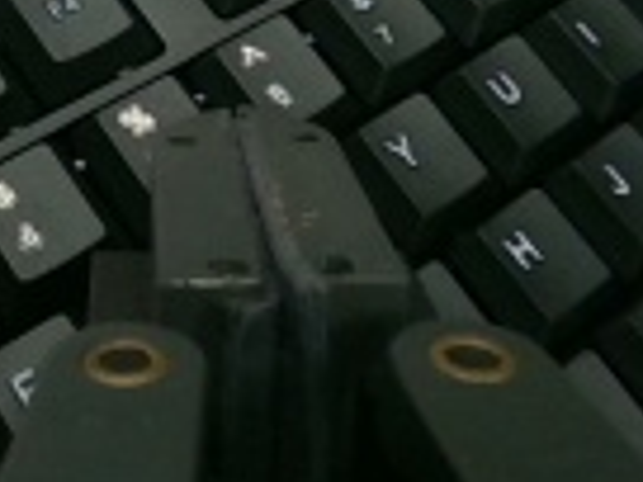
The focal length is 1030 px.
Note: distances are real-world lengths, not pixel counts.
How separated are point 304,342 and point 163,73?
0.221ft

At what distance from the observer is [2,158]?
12.0 centimetres

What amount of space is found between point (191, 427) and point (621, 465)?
0.079 ft

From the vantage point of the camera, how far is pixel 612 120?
0.502ft

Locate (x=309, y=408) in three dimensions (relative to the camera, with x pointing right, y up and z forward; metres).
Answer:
(-0.001, -0.012, 0.075)

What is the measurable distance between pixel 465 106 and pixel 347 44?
0.018 meters

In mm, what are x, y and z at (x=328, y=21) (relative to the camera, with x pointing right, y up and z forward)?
(1, 30, 141)

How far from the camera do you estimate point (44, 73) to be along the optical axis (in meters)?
0.125

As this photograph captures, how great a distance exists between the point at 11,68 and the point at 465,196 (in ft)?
0.199

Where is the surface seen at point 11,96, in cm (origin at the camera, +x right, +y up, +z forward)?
(-3.8, 1.8, 12.1)

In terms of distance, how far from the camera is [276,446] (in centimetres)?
8.0

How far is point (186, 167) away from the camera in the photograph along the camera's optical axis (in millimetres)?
86

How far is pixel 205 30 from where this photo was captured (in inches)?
5.39

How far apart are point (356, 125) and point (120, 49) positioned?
3.3 cm

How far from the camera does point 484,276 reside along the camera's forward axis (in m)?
0.134

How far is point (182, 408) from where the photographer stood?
0.064 metres

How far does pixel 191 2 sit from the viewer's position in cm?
13.8
